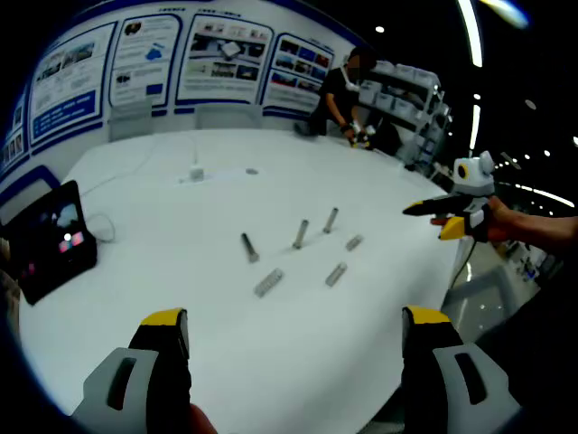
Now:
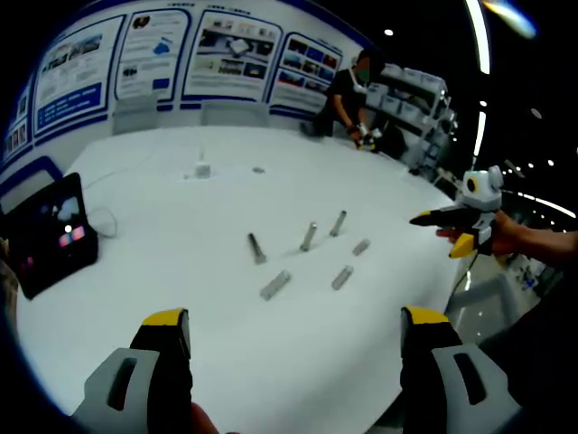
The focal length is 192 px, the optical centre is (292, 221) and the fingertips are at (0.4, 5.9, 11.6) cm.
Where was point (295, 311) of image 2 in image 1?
[289, 308]
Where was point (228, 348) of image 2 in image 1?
[224, 346]
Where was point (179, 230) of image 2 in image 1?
[175, 232]
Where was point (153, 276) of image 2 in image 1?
[151, 278]
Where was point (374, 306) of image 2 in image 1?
[369, 302]
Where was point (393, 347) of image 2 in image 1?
[391, 345]
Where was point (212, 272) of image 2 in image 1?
[207, 272]
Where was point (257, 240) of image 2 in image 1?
[250, 239]
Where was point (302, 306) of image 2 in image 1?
[295, 303]
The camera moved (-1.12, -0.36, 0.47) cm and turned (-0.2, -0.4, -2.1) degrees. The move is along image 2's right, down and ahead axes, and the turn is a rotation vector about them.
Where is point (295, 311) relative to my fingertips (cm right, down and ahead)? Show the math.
Match in image 1: (289, 308)
Lens distortion: small
Without the rotation = (289, 308) rotated by (0.2, 0.4, 2.1) degrees = (287, 307)
Parallax in x = 287 - 295 = -8 px, too small to triangulate
Depth by eye ≈ 24.0 cm
Right of the camera ≈ 0.5 cm
Down from the camera ≈ 12.1 cm
Offset = (right, down, depth) - fingertips = (0.5, 12.1, 24.0) - (0.4, 5.9, 11.6) = (0.1, 6.2, 12.4) cm
Between the fingers? no
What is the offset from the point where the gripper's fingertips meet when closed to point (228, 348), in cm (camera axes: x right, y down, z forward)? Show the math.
Match in image 1: (224, 346)
Lens distortion: too large to triangulate
Depth by eye ≈ 17.6 cm
Right of the camera ≈ -7.2 cm
Down from the camera ≈ 14.5 cm
Offset = (right, down, depth) - fingertips = (-7.2, 14.5, 17.6) - (0.4, 5.9, 11.6) = (-7.6, 8.6, 6.0) cm
Between the fingers? no
